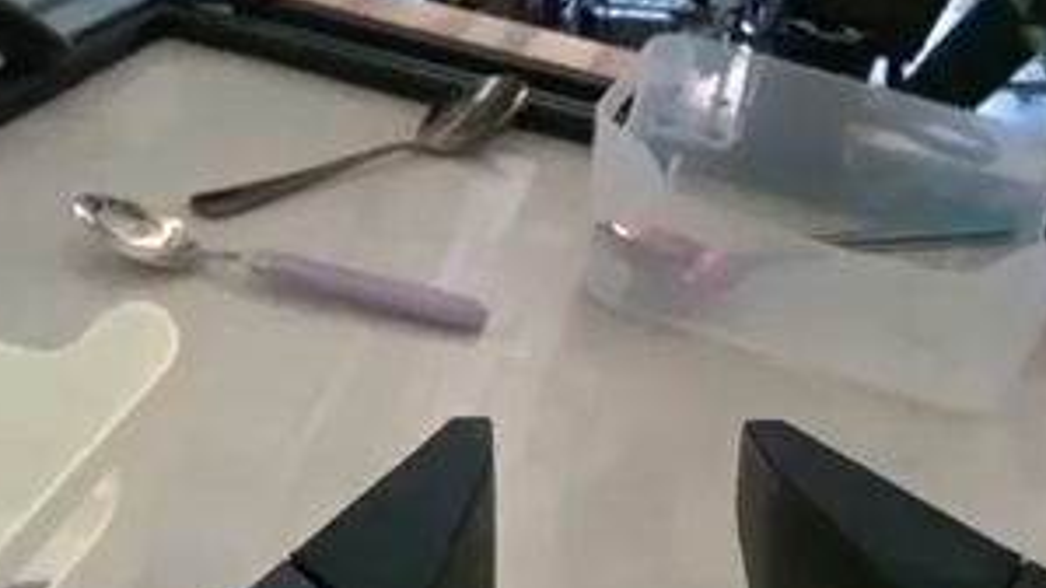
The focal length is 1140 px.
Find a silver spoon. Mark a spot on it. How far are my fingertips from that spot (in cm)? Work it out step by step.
Where the fingertips would meet: pixel (619, 471), depth ≈ 11.0 cm
Silver spoon: pixel (148, 239), depth ≈ 43.3 cm
Ahead = object depth − fingertip depth = 43.3 − 11.0 = 32.3 cm
Right of the fingertips ≈ -15.0 cm
Down from the fingertips ≈ -3.2 cm
Distance = √(ahead² + right² + down²) = √(32.3² + (-15.0)² + (-3.2)²) = 35.8 cm
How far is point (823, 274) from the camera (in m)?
0.45
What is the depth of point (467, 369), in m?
0.42
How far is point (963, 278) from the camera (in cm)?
43.8
